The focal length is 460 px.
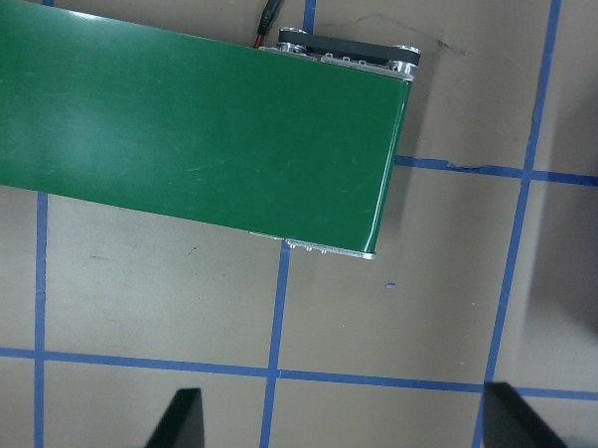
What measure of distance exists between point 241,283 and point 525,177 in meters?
0.31

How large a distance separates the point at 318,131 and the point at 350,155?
3.4 cm

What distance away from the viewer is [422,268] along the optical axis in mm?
481

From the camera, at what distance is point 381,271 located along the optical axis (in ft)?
1.58

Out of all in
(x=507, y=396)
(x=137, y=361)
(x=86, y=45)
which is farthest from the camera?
(x=137, y=361)

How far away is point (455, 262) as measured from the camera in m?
0.48

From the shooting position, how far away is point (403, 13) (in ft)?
1.43

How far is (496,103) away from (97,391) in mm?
511

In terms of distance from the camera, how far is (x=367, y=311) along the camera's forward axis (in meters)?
0.49

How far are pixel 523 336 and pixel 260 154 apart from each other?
351 millimetres

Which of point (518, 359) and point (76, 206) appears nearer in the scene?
point (76, 206)

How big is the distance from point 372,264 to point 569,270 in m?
0.21

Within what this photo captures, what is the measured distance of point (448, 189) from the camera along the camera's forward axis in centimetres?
46.7

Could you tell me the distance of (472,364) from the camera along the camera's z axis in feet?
1.65

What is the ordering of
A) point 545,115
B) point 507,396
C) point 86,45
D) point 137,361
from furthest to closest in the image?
point 137,361 > point 545,115 > point 86,45 > point 507,396

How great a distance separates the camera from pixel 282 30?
0.40 meters

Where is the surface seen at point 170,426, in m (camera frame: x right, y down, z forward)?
(-0.034, 0.053, 0.121)

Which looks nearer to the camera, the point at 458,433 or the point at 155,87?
the point at 155,87

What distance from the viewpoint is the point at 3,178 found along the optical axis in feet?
1.26

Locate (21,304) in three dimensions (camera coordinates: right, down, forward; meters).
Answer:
(-0.285, 0.083, 0.476)

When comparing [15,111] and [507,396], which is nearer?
[507,396]

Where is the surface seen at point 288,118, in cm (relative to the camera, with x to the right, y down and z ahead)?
(-0.9, -8.8, 38.3)

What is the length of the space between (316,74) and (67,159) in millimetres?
218
